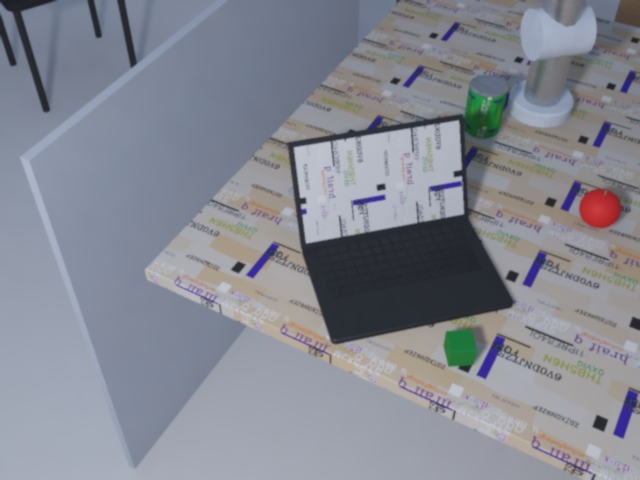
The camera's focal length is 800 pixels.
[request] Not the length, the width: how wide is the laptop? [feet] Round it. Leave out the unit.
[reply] 1
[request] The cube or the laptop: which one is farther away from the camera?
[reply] laptop
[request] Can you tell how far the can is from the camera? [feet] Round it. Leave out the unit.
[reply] 5
